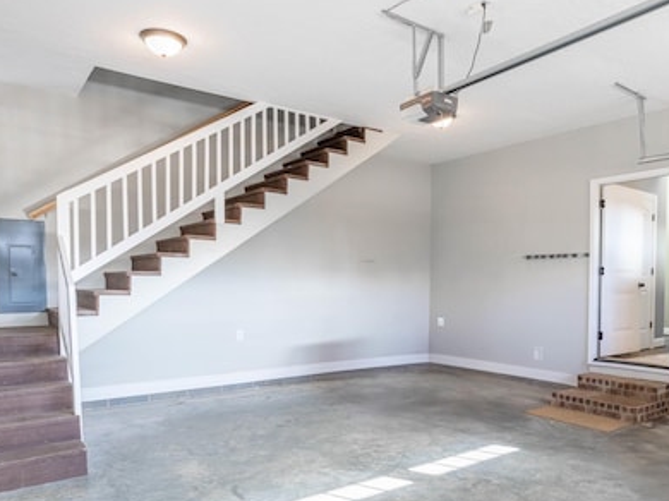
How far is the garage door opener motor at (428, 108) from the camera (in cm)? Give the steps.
Edge pixels: (400, 104), (456, 118)
Physical span ≈ 39.7 cm
Span in pixels = √((456 − 400)² + (118 − 104)²) = 58 px
Focal length ≈ 530 px
Distance from the camera = focal length × physical span ÷ span in pixels = 530 × 39.7 ÷ 58 = 362.8 cm
